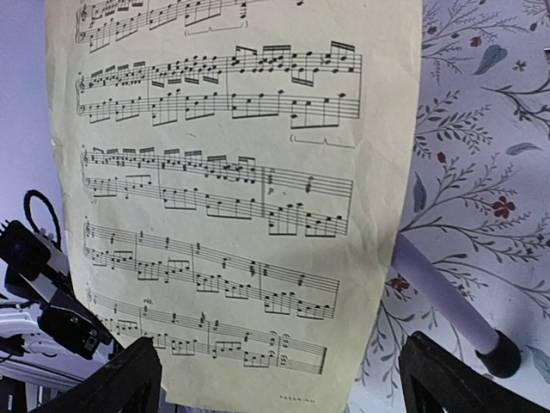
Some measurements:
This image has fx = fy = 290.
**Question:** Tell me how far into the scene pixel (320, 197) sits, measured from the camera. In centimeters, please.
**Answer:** About 12 cm.

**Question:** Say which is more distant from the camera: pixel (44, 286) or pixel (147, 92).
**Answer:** Pixel (44, 286), it's more distant.

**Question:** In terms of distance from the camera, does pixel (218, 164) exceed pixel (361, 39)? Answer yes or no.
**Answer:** yes

